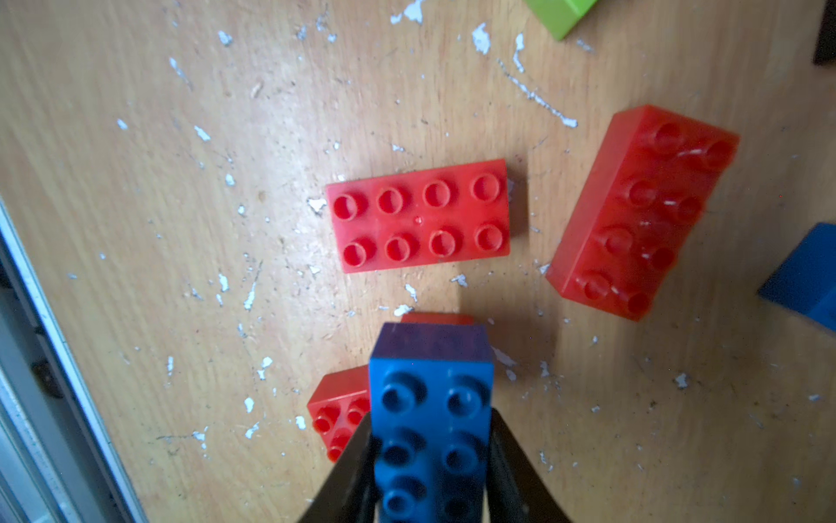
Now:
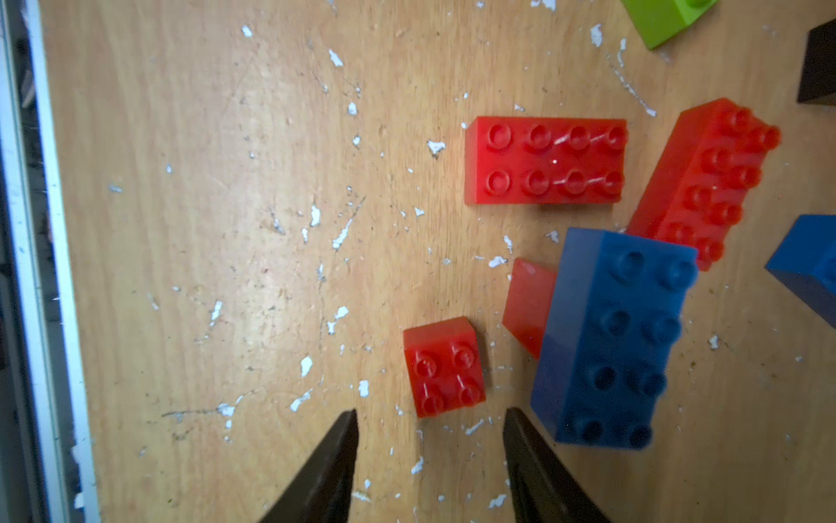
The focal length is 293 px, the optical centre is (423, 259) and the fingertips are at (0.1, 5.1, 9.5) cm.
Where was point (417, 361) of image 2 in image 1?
[318, 418]
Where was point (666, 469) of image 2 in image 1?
[628, 504]
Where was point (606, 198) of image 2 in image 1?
[489, 253]
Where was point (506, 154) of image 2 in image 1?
[360, 223]
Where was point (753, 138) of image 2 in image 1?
[691, 158]
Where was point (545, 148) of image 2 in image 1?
[403, 209]
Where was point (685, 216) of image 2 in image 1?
[601, 263]
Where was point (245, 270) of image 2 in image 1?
[182, 331]
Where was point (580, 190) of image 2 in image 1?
[451, 249]
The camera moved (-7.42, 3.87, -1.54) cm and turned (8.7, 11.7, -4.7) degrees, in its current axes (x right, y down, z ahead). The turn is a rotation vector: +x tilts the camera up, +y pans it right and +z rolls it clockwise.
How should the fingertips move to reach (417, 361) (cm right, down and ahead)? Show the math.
Match in image 1: (318, 418)
Lens distortion: small
With the camera's turn undone = (318, 418) rotated by (-8.7, -11.7, 4.7) degrees = (209, 491)
Disparity in x = 209 - 417 = -208 px
Pixels from centre = 209 - 423 = -214 px
Depth = (focal length * move right - pixels from centre * move ahead) / disparity = (293 * (-7.42) - (-214) * (-1.54)) / (-208) = (-2174.06 - 329.56) / (-208) = -2503.62 / (-208) = 12.0 cm
Right of the camera: about -0.2 cm
Down from the camera: about 3.9 cm
From the fingertips = (right, down, depth) - fingertips = (-0.2, 3.9, 12.0) - (0.1, 5.1, 9.5) = (-0.3, -1.2, 2.5) cm
Between the fingers? no
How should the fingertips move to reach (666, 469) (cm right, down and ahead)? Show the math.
Match in image 1: (628, 504)
Lens distortion: small
With the camera's turn undone = (628, 504) rotated by (-8.7, -11.7, 4.7) degrees = (550, 570)
Disparity in x = 550 - 666 = -116 px
Pixels from centre = 550 - 423 = 127 px
Depth = (focal length * move right - pixels from centre * move ahead) / disparity = (293 * (-7.42) - 127 * (-1.54)) / (-116) = (-2174.06 - (-195.58)) / (-116) = -1978.48 / (-116) = 17.1 cm
Right of the camera: about 14.2 cm
Down from the camera: about 11.5 cm
From the fingertips = (right, down, depth) - fingertips = (14.2, 11.5, 17.1) - (0.1, 5.1, 9.5) = (14.1, 6.4, 7.6) cm
Between the fingers? no
